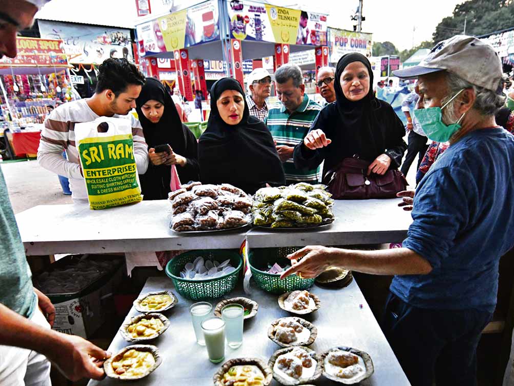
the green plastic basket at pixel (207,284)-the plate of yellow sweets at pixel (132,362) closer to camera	the plate of yellow sweets
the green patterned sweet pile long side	1.1 feet
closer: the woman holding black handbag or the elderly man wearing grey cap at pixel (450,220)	the elderly man wearing grey cap
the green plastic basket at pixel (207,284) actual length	0.9 feet
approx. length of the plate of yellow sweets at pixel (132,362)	0.6 feet
